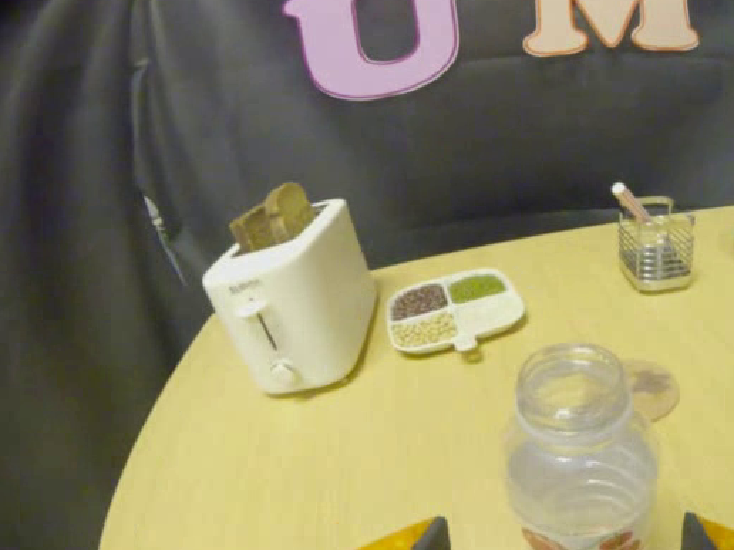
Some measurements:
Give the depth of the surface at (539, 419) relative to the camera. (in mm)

131 mm

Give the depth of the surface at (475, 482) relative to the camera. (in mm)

306 mm

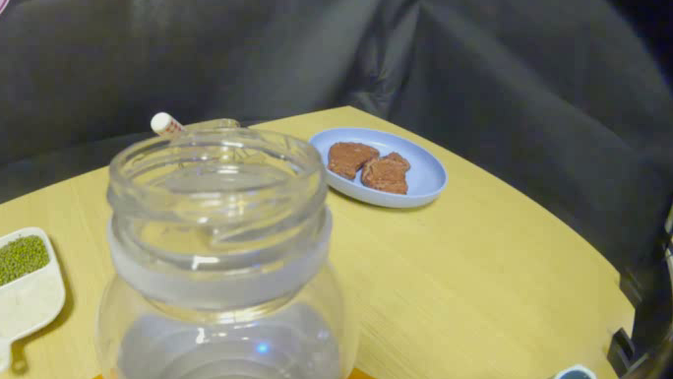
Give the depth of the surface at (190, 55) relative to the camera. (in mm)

504 mm

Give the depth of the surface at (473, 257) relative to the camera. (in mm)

348 mm

